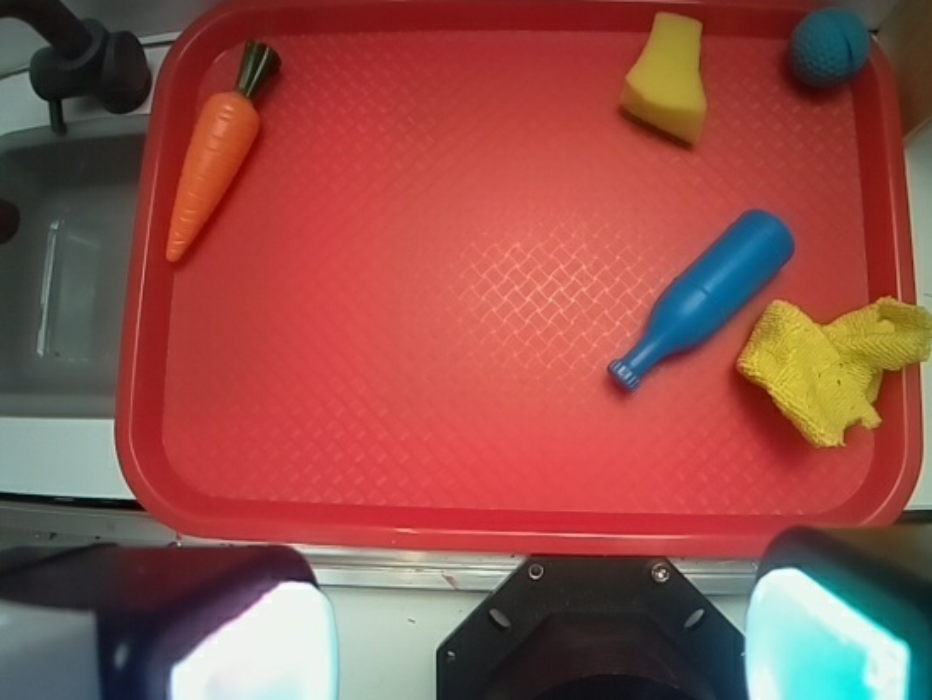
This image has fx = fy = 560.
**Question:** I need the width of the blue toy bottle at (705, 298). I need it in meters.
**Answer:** 0.032 meters

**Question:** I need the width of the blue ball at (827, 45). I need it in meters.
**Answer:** 0.041 meters

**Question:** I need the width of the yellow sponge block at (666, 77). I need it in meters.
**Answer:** 0.039 meters

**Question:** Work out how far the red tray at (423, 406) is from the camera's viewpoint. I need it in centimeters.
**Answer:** 30.6 centimeters

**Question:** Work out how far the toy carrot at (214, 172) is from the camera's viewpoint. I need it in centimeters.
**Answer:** 31.3 centimeters

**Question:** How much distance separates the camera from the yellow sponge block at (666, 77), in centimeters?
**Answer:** 29.1 centimeters

